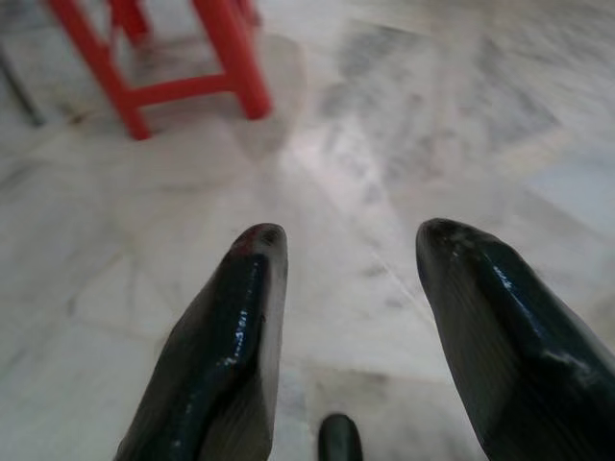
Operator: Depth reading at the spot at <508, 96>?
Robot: Measured from the camera, the spot at <508, 96> is 875 millimetres away.
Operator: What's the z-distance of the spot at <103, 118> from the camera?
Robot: The spot at <103, 118> has a depth from the camera of 956 millimetres.
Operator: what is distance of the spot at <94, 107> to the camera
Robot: The distance between the lens and the spot at <94, 107> is 971 millimetres.
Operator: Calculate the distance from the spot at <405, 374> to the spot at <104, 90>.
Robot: The spot at <405, 374> and the spot at <104, 90> are 804 millimetres apart.
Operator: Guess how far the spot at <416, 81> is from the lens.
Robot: The depth at the spot at <416, 81> is 902 millimetres.
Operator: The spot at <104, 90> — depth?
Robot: From the viewpoint of this photo, the spot at <104, 90> is 793 millimetres away.
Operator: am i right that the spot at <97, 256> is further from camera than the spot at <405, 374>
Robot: Yep
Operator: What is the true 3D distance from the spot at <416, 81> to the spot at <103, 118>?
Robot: The spot at <416, 81> and the spot at <103, 118> sit about 761 millimetres from each other.
